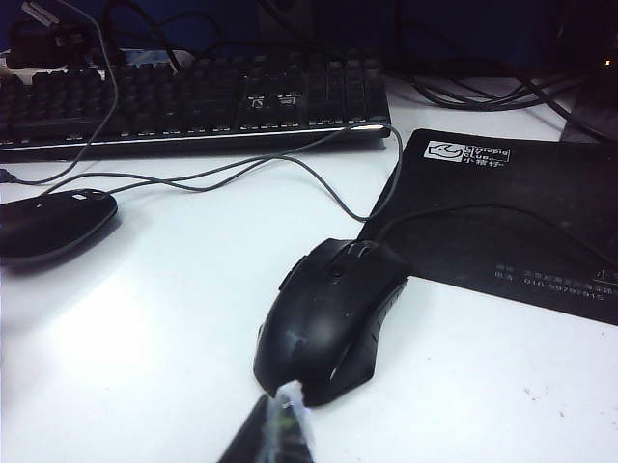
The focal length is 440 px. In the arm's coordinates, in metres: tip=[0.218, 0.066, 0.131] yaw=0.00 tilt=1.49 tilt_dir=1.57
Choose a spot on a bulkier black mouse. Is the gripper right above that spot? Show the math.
Bulkier black mouse: at (330, 316)
Going straight down, the gripper lands: below the image
Error right in the image ≈ 0.010 m
Error up in the image ≈ 0.099 m
Image right, in the arm's axes = (cos(yaw), sin(yaw)) = (cos(0.00), sin(0.00)) = (1.000, 0.000)
Image up, in the arm's axes = (-sin(yaw), cos(yaw)) = (0.000, 1.000)
Move = error right × image right + error up × image up = 0.010 × (1.000, 0.000) + 0.099 × (0.000, 1.000) = (0.010, 0.099) m
Goal = tip + move = (0.218, 0.066) + (0.010, 0.099) = (0.228, 0.165) m
Length of the move = √(0.010² + 0.099²) = 0.100 m
Lined up (within 0.02 m)? 0.100 ≥ 0.02, so no
